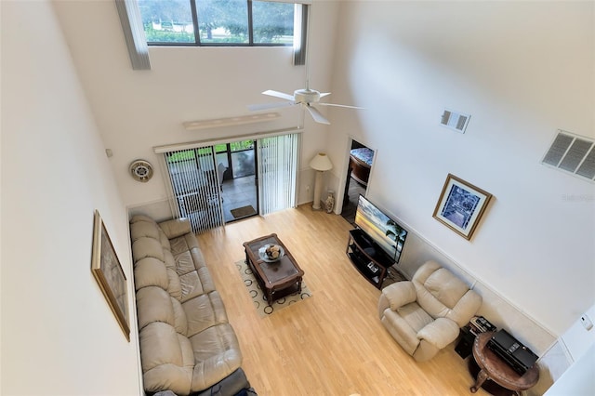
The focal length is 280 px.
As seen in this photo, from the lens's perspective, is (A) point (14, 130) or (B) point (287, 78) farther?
(B) point (287, 78)

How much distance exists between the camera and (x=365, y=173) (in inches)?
283

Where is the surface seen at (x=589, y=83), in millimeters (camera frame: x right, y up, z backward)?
(2721, 1068, -2609)

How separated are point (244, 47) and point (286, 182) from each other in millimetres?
2988

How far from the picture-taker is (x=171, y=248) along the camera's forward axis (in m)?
5.15

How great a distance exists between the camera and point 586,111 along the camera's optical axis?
2672 millimetres

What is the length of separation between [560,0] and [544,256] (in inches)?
105

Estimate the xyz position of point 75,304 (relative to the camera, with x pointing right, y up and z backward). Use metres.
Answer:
(-1.24, -0.60, -1.57)

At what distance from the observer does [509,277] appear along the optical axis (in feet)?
12.1

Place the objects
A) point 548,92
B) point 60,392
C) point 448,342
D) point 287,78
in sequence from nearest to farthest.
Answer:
point 60,392, point 548,92, point 448,342, point 287,78

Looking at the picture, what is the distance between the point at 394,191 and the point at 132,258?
14.6ft

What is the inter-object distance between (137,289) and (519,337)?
5.10 meters

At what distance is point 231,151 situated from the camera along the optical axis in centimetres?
748

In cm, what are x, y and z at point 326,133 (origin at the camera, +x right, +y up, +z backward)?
(68, 150, -651)

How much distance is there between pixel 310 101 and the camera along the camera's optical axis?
313 centimetres

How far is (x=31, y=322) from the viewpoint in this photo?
3.51 ft

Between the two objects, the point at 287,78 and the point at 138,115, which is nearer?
the point at 138,115

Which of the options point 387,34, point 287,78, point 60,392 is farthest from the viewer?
point 287,78

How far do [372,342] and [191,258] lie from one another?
3278mm

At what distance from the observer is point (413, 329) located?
408cm

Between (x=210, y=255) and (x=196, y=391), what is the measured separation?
2806 millimetres

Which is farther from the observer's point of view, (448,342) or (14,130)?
(448,342)

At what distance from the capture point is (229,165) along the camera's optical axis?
7648mm
